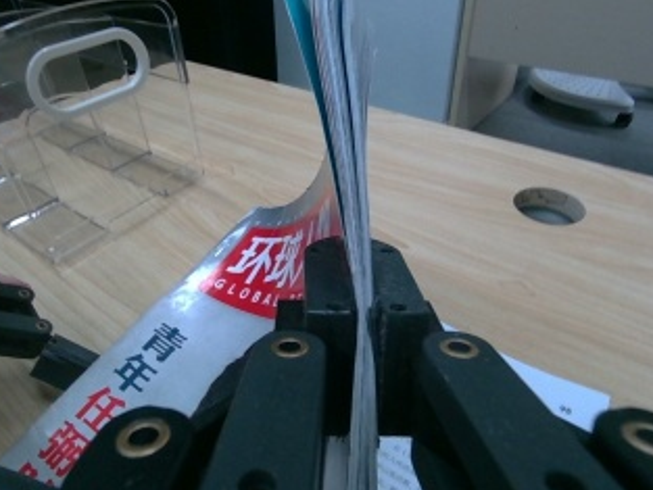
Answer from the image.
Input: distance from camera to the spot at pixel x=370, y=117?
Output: approx. 47 centimetres
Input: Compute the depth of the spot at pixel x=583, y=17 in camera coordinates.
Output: approx. 121 centimetres
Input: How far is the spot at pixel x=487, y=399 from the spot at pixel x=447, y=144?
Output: approx. 39 centimetres
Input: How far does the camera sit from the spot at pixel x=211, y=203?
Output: approx. 36 centimetres
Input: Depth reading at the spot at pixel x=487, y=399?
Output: approx. 6 centimetres
